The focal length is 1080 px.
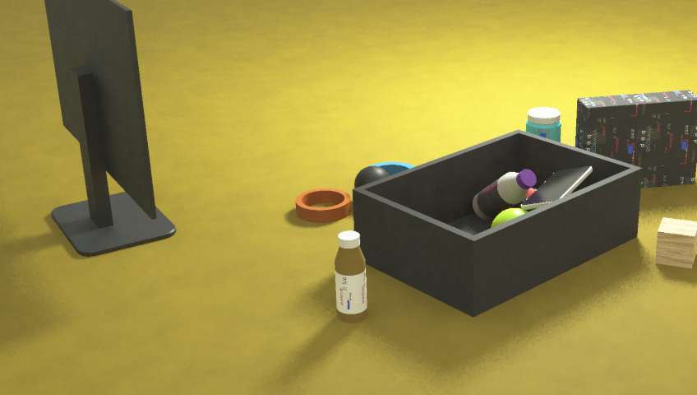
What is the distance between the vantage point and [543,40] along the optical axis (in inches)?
112.85

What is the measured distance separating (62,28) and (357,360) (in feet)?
2.752

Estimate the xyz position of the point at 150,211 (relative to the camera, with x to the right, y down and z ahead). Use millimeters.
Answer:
(-298, 20, 1622)

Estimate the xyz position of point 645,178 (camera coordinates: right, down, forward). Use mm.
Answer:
(530, -34, 1925)

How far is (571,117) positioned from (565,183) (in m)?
0.632

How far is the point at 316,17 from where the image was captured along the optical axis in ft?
10.498

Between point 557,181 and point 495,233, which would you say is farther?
point 557,181

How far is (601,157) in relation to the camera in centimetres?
175.1

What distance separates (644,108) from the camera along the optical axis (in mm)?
1872

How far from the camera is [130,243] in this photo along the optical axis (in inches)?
70.27

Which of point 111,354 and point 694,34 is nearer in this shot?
point 111,354

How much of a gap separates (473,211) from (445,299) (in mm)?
318

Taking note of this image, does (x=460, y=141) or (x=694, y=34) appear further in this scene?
(x=694, y=34)

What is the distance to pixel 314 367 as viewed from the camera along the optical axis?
1426 millimetres

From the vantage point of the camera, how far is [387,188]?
1702mm

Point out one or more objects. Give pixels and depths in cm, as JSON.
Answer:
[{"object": "bottle", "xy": [350, 279], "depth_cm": 150.2}, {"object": "box", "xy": [643, 133], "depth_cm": 189.1}]

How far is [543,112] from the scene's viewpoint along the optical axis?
1919 millimetres

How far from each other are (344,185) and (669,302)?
26.42 inches
